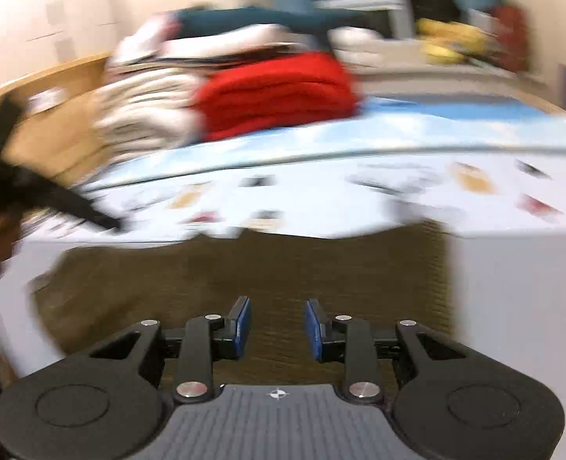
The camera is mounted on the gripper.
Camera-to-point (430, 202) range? 443 mm
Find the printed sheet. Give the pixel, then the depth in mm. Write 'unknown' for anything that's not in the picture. (399, 192), 493 mm
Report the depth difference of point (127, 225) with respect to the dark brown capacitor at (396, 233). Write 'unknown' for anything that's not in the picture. unknown
